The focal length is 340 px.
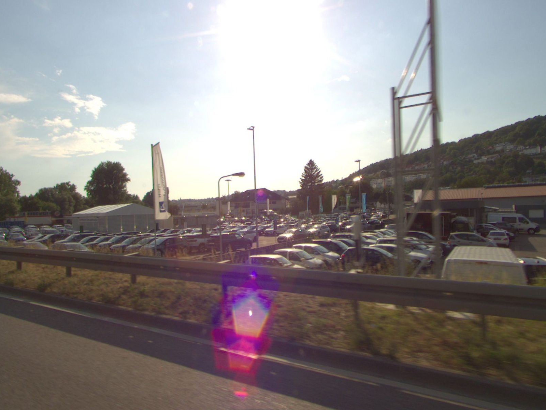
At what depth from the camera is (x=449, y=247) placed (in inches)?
1061

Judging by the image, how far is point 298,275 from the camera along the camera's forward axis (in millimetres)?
17820

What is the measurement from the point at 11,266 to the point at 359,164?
45.1 m

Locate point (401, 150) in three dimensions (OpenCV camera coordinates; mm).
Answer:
(1999, -815, 5365)

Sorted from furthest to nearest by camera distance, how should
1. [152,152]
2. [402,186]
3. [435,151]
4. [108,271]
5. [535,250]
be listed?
[535,250]
[152,152]
[108,271]
[402,186]
[435,151]

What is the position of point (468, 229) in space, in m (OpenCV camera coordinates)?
(17.95, 2.15, 31.92)

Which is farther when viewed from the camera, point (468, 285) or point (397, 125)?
point (468, 285)

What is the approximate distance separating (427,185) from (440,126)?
82cm

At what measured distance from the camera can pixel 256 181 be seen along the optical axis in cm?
2817

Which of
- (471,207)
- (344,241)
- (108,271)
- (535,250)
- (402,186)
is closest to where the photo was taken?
(402,186)

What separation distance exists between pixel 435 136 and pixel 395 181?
76 centimetres

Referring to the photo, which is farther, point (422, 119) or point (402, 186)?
point (402, 186)

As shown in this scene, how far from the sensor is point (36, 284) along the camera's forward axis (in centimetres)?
637

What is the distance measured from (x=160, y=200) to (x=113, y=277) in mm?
12290

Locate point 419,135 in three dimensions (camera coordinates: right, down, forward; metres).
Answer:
(2.16, -0.99, 5.10)

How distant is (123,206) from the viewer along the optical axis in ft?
179

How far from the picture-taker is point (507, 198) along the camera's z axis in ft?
254

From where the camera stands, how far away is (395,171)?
489 centimetres

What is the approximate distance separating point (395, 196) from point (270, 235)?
161 feet

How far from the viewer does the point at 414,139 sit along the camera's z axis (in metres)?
5.12

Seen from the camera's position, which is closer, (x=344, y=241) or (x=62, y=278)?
(x=62, y=278)

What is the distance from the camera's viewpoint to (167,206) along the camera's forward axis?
18.2m

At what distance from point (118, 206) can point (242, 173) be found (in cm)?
4594
